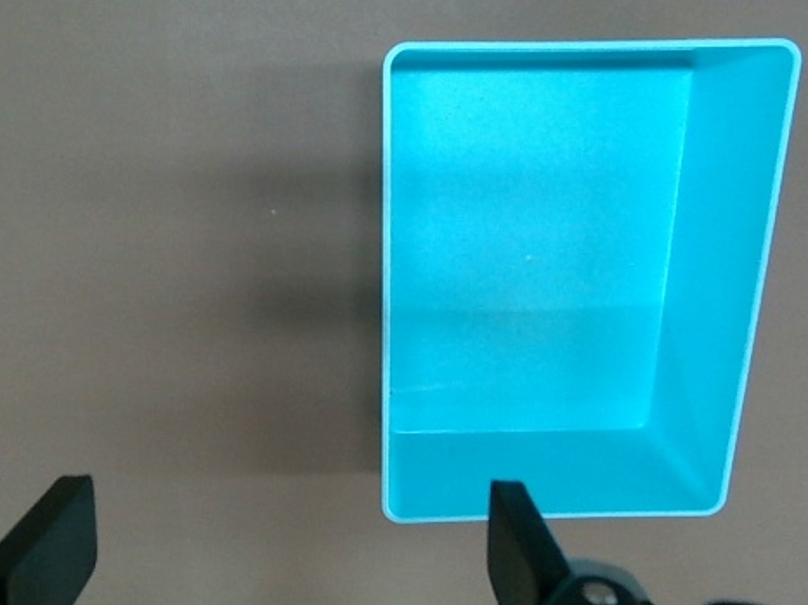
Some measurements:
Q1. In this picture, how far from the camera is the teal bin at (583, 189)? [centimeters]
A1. 50 cm

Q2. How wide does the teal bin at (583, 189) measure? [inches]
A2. 10 in

